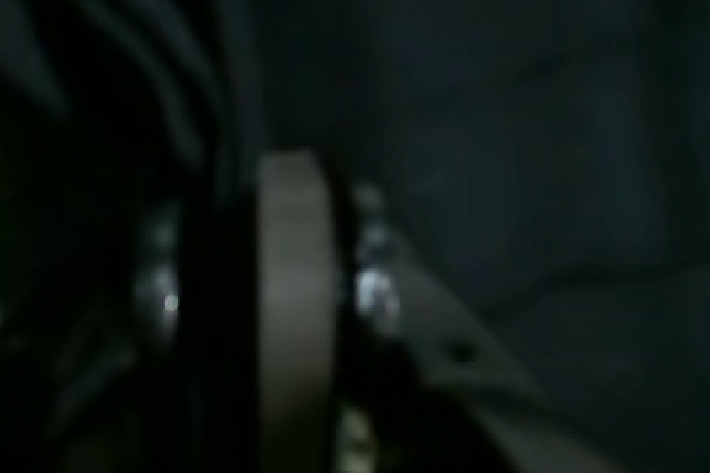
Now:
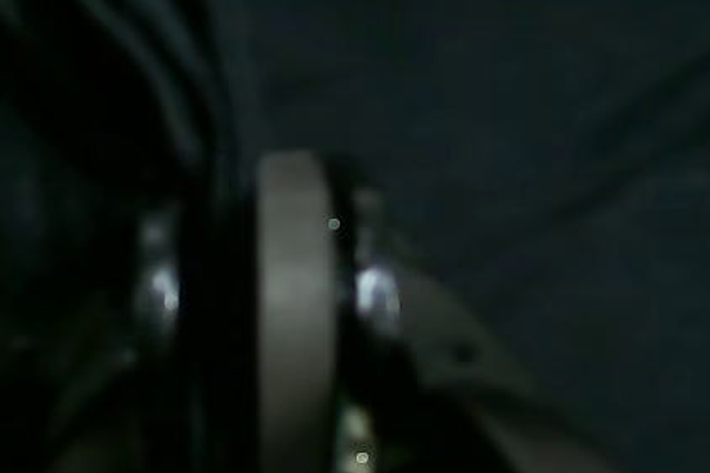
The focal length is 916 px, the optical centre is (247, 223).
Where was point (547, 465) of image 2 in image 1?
on the gripper
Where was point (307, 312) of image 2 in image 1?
moved
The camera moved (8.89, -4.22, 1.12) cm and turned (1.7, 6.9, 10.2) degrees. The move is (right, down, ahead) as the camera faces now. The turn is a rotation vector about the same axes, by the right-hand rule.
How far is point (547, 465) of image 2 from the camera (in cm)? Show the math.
Match in image 1: it moves with the camera, so can't triangulate
Depth by eye ~ 6.9 cm
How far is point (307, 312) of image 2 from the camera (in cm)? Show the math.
Match in image 1: it moved, so can't triangulate
Depth by eye ~ 9.6 cm
